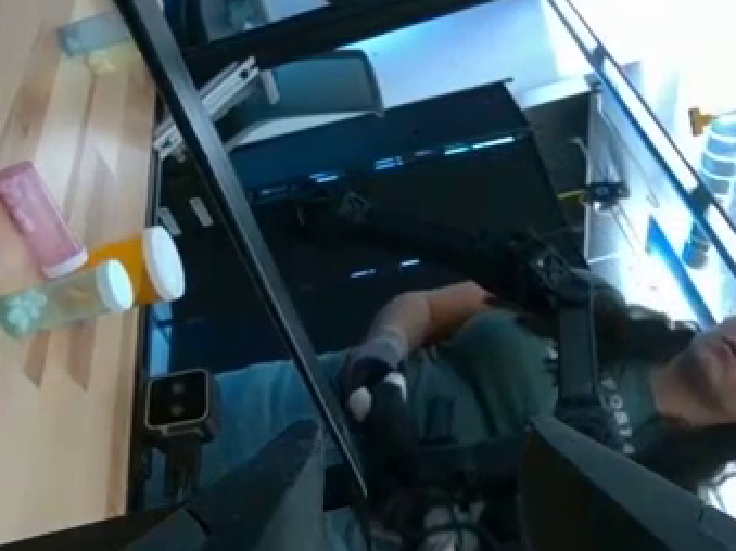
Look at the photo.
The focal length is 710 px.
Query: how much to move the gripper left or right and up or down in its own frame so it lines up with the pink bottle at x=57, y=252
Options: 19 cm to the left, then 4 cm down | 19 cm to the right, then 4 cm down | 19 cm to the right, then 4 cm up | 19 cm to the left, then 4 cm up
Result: 19 cm to the left, then 4 cm down
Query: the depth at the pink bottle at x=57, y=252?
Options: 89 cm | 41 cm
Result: 41 cm
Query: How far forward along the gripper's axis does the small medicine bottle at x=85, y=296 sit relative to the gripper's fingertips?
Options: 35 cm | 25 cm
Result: 25 cm
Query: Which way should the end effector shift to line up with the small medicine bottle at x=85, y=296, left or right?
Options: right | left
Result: left
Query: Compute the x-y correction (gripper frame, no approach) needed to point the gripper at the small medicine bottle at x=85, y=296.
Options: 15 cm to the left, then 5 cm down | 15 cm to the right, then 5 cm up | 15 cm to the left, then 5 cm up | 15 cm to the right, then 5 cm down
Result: 15 cm to the left, then 5 cm down
